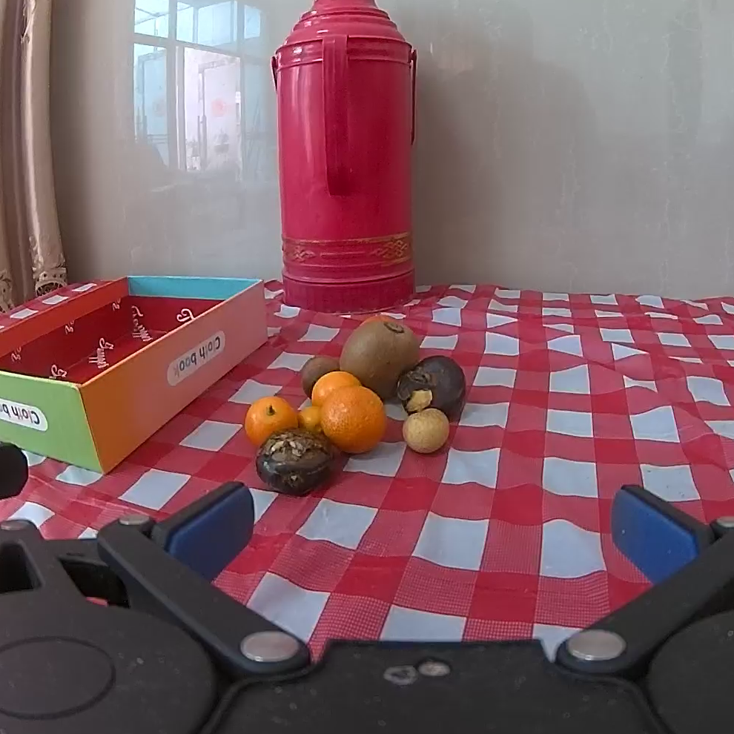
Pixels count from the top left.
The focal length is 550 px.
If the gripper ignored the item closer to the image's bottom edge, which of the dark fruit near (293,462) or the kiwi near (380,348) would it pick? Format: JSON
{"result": "the kiwi"}
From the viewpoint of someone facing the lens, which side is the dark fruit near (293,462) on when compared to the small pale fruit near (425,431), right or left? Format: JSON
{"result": "right"}
